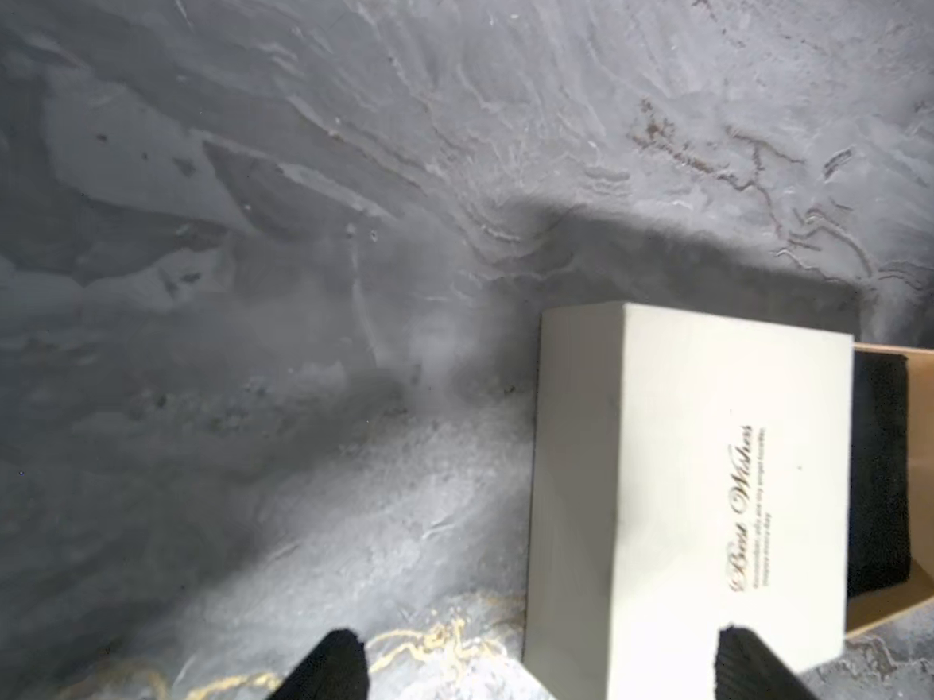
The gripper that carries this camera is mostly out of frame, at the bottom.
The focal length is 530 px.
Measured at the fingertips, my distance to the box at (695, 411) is 6.2 centimetres.
